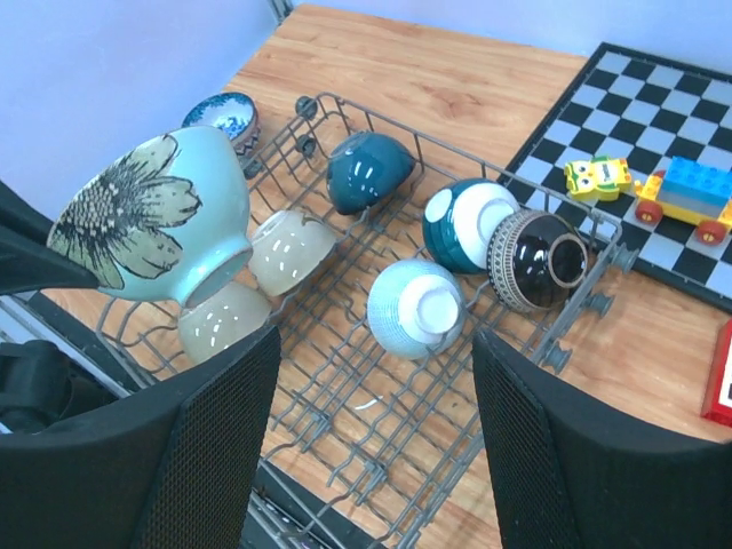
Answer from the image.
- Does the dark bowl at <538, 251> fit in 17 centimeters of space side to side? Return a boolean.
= True
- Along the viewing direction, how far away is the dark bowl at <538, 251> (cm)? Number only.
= 48.3
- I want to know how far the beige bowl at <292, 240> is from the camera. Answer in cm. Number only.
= 56.5
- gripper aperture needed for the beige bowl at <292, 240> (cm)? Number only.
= 9.9
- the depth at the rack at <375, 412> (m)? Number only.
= 0.546
